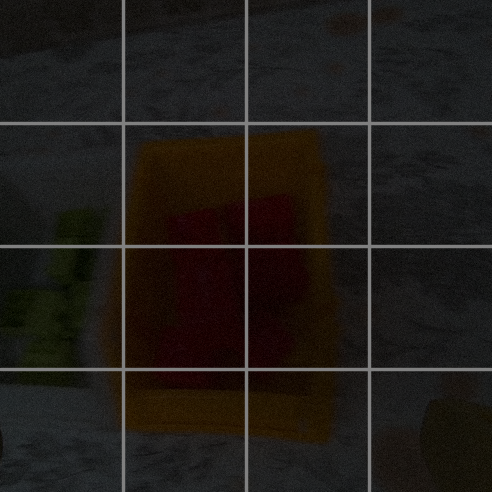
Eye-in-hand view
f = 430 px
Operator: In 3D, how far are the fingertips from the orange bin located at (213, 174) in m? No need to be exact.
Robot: 0.22 m
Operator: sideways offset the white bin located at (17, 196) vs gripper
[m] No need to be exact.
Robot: 0.14 m left
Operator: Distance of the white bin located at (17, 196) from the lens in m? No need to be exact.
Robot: 0.33 m
